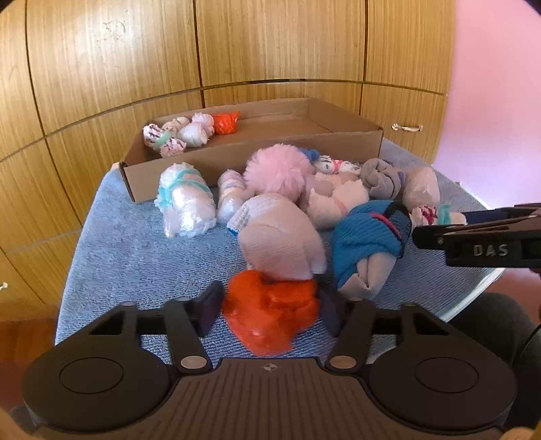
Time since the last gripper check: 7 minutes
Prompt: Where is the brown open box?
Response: On the blue tabletop

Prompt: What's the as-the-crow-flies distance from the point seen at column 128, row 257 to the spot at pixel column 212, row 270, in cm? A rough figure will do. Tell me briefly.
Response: It comes to 7 centimeters.

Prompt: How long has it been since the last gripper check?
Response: It has been 7 minutes since the last gripper check.

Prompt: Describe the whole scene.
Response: A table with a blue top stands in front of wooden cabinets, next to a pink wall. An open brown box and many small, soft-looking items in pink, white, grey and blue are on it. Black gripper parts are in the foreground, close to a bright orange item.

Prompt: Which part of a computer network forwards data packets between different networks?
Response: A router

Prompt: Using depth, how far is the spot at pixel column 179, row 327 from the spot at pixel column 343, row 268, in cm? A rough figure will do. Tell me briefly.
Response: ~8 centimeters

